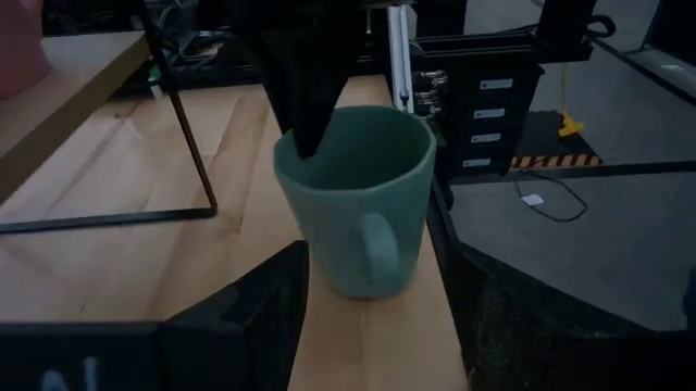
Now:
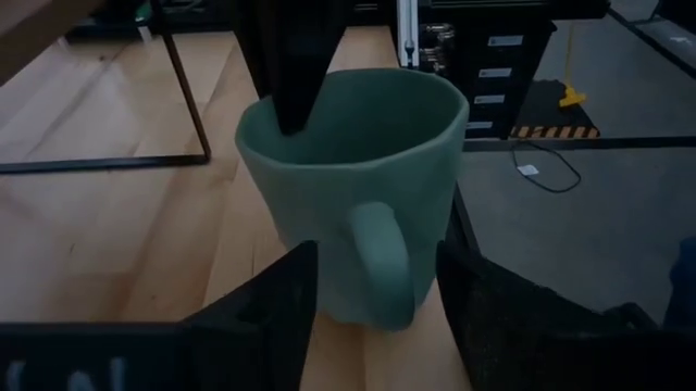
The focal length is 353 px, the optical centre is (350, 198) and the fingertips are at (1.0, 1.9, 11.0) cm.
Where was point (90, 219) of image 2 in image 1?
[102, 275]
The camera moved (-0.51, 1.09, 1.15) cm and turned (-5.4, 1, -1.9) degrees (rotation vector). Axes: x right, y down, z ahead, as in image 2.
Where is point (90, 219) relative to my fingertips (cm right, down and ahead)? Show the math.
Same point in image 1: (102, 275)
Lens distortion: small
With the camera's turn undone = (102, 275) rotated by (5.4, -1, 1.9) degrees = (95, 233)
Disparity in y = 233 - 219 = 14 px
Pixels from centre = 233 - 198 = 35 px
Depth = (focal length * move down - pixels from centre * move ahead) / disparity = (353 * 1.09 - 35 * 1.15) / 14 = (384.77 - 40.25) / 14 = 344.52 / 14 = 24.6 cm
Right of the camera: about -18.3 cm
Down from the camera: about 1.5 cm
Offset = (right, down, depth) - fingertips = (-18.3, 1.5, 24.6) - (1.0, 1.9, 11.0) = (-19.3, -0.4, 13.6) cm
Between the fingers? no
